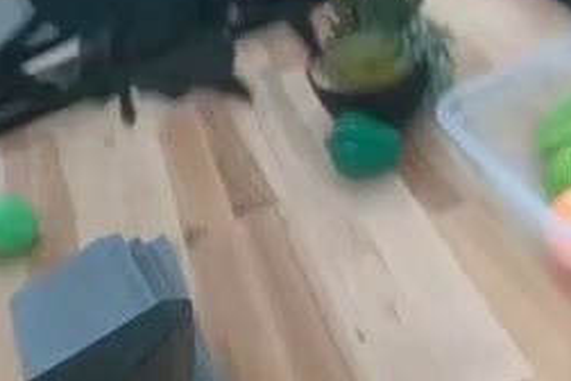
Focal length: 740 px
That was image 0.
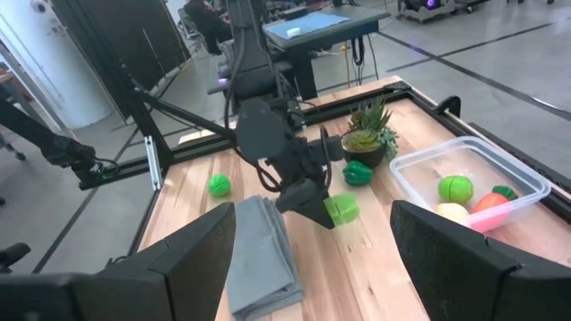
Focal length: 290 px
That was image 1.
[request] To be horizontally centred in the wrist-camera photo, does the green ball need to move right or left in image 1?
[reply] left
